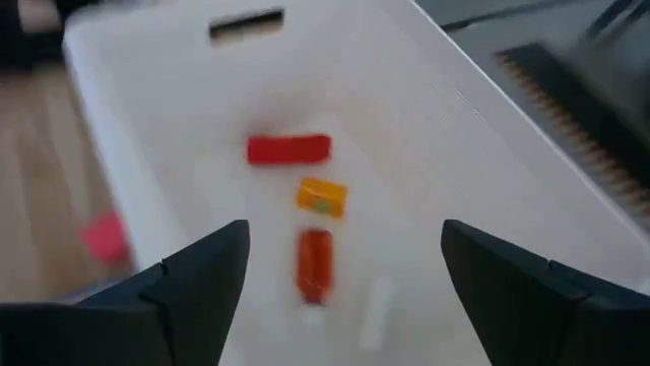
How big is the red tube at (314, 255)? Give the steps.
Physical size ≈ 8.3 cm
Edges: (314, 229), (314, 304)
Size in the image = 304 - 229 = 75 px
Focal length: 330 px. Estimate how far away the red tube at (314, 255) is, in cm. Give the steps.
Distance = focal length · physical size / size in the image = 330 · 8.3 / 75 = 36.5 cm
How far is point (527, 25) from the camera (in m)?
2.13
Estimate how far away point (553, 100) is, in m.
1.82
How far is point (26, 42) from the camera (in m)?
0.48
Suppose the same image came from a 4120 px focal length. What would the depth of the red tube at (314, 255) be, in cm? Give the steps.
Distance = focal length · physical size / size in the image = 4120 · 8.3 / 75 = 455.9 cm
